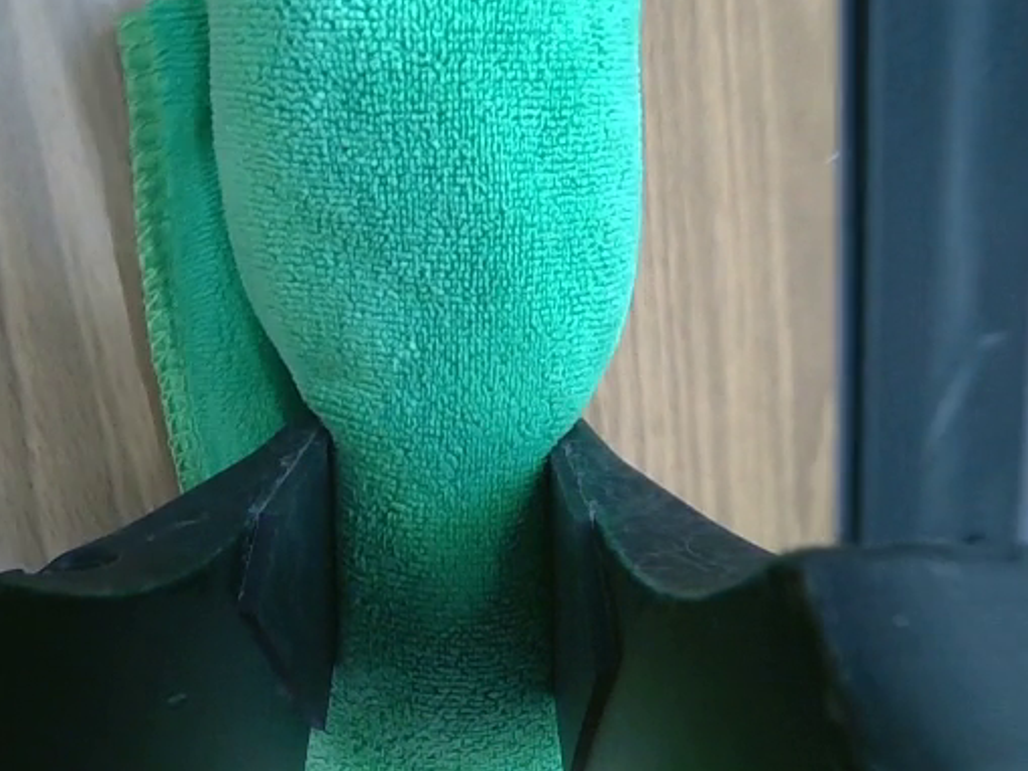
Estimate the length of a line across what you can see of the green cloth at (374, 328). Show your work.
True size ~ 7.9 cm
Opposite edges: (152, 328), (619, 328)
Size in pixels = 619 - 152 = 467 px
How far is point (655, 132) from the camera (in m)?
0.205
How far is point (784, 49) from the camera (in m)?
0.229
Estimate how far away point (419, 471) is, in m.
0.112
